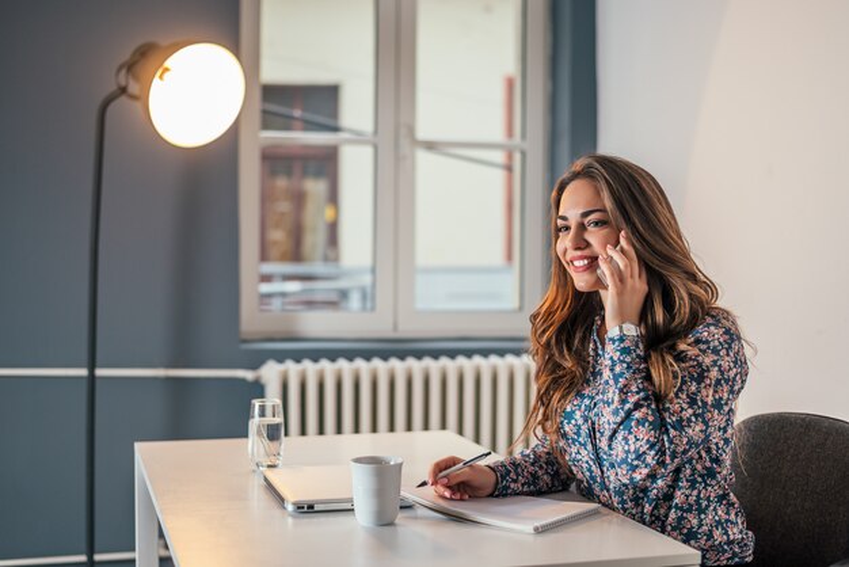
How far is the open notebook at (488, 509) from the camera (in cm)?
155.2
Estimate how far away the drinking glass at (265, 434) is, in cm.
181.8
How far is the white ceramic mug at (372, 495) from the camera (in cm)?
146.3
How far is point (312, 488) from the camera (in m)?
1.643
